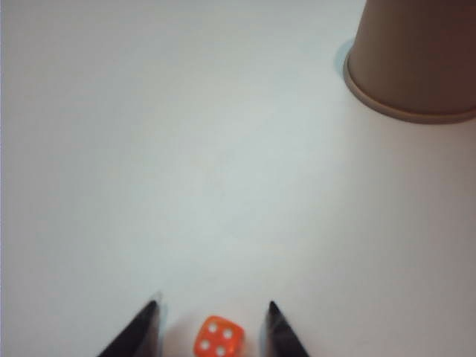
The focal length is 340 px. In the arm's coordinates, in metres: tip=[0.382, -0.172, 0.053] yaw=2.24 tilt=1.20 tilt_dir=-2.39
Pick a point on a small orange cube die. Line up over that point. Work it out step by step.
Small orange cube die: pixel (220, 338)
Where the gripper would land: (214, 318)
Offset right in the picture ≈ 0.002 m
Offset up in the picture ≈ -0.005 m
Picture right, in the arm's axes = (cos(yaw), sin(yaw)) = (cos(2.24), sin(2.24)) = (-0.620, 0.784)
Picture up, in the arm's axes = (-sin(yaw), cos(yaw)) = (-0.784, -0.620)
Move = offset right * picture right + offset up * picture up = 0.002 * (-0.620, 0.784) + (-0.005) * (-0.784, -0.620) = (0.003, 0.005) m
Goal = tip + move = (0.382, -0.172) + (0.003, 0.005) = (0.385, -0.167) m
Length of the move = sqrt(0.003^2 + 0.005^2) = 0.006 m
Lined up to begin with (within 0.02 m)? 0.006 < 0.02, so yes
